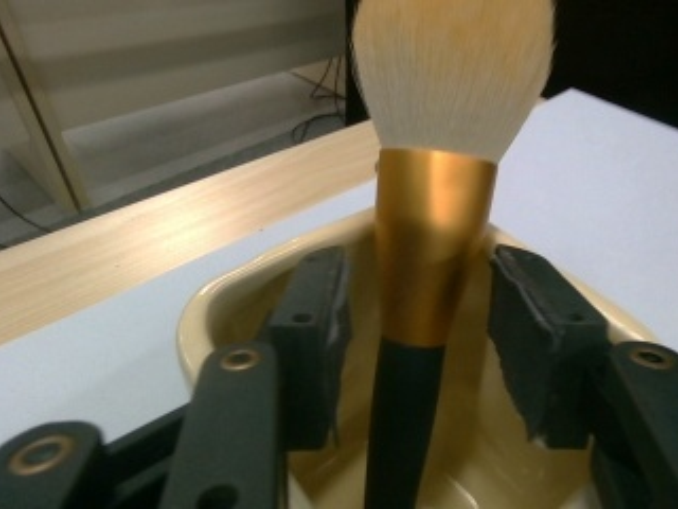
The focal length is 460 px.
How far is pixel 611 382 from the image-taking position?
0.062 m

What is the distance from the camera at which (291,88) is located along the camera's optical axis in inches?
74.21

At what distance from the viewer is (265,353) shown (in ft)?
0.222

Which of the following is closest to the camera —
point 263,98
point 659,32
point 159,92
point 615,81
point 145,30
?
point 659,32

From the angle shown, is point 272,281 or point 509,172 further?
point 509,172

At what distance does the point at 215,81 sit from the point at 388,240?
1.461m

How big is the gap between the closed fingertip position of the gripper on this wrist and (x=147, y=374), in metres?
0.148

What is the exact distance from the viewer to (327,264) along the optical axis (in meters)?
0.092

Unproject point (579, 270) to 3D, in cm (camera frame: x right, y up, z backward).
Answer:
(14.6, -1.0, -26.8)

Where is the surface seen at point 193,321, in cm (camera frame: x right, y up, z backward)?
(-2.8, -1.3, -9.2)

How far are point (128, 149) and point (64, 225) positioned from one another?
1.093 ft

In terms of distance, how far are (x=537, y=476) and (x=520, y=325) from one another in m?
0.075

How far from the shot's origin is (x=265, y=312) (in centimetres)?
9.6

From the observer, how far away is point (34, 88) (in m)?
1.105

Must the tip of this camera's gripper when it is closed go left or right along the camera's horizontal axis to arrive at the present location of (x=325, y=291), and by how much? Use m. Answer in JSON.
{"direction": "left", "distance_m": 0.021}

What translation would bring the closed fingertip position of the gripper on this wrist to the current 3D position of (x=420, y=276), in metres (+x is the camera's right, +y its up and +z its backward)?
(-0.003, 0.003, 0.026)

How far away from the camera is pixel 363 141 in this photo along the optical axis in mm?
416

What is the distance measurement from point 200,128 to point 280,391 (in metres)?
1.676

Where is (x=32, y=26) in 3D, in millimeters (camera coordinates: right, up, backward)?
(-660, 494, -1046)

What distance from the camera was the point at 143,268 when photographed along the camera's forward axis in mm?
287

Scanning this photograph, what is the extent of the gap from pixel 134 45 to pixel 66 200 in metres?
0.453

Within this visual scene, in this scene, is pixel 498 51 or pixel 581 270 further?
pixel 581 270

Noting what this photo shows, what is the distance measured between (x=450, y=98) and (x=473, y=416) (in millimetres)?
114

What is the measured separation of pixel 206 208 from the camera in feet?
1.095

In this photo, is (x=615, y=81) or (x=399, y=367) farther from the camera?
(x=615, y=81)

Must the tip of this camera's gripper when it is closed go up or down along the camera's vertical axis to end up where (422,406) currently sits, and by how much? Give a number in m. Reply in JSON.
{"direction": "down", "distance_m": 0.023}

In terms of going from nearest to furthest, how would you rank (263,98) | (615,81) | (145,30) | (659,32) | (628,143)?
(628,143), (659,32), (615,81), (145,30), (263,98)
